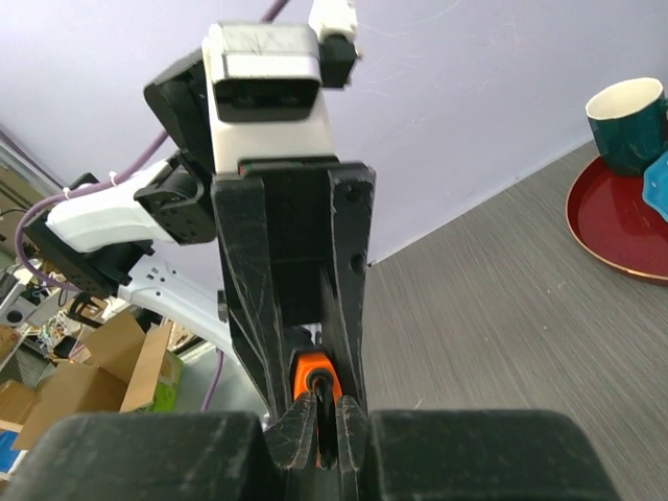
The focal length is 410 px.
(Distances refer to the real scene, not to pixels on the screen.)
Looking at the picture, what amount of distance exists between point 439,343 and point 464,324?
0.038 meters

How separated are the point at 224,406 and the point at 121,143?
41.2 centimetres

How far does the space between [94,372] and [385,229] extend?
0.519 meters

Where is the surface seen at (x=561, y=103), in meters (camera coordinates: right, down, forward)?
(0.328, -0.213, 0.590)

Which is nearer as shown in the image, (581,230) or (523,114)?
(581,230)

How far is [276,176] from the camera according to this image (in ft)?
0.578

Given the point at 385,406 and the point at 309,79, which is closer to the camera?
the point at 309,79

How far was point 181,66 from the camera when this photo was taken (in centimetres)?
26.3

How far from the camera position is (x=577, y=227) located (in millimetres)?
471

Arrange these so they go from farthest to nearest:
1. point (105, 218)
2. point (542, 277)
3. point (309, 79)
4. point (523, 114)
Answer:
point (523, 114) > point (542, 277) > point (105, 218) > point (309, 79)

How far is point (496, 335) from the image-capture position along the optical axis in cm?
45.7

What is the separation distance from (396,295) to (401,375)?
11.1 centimetres

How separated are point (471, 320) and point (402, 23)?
0.371 m

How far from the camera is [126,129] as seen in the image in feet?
1.787

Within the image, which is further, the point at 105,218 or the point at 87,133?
the point at 87,133

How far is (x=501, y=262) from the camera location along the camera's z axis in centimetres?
49.9

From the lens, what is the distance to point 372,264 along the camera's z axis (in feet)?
2.060

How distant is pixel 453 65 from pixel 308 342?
48.4 centimetres

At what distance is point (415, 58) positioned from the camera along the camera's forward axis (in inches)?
20.81

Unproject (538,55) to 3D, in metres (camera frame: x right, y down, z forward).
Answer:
(0.277, -0.266, 0.553)

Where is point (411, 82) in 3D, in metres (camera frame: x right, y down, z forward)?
(0.102, -0.225, 0.547)

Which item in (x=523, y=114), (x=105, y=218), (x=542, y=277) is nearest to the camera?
(x=105, y=218)

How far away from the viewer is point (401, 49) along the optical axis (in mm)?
517
